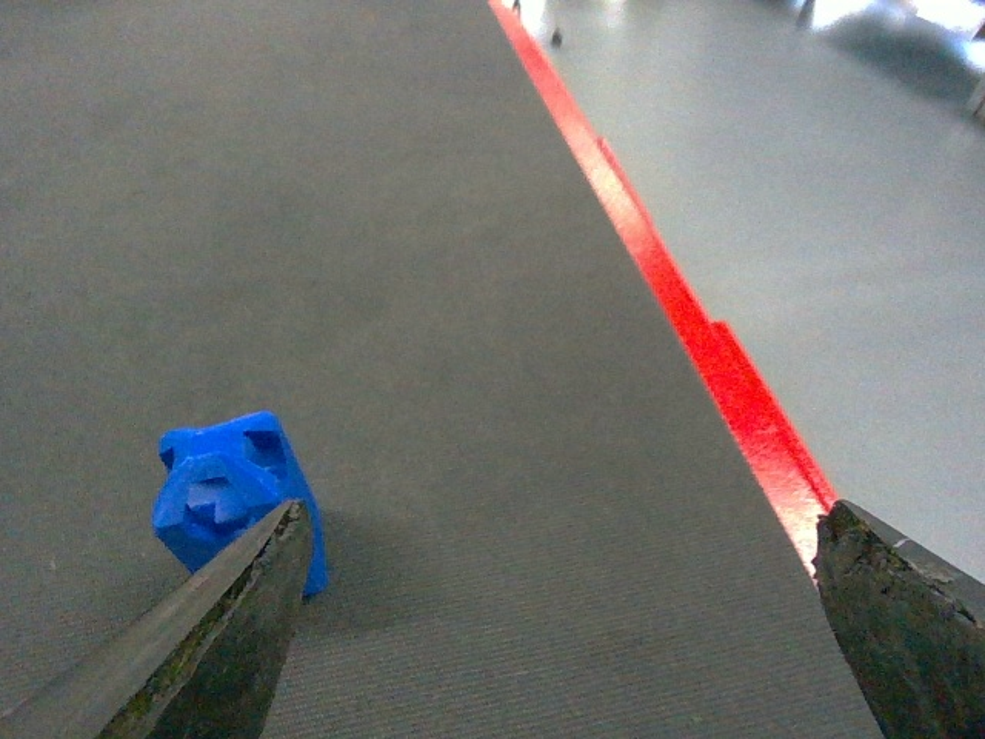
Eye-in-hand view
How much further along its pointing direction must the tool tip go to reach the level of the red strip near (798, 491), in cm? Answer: 17.0 cm
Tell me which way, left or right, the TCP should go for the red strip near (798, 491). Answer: right
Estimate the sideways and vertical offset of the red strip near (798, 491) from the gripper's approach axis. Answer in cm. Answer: right by 14.0 cm; down by 13.5 cm
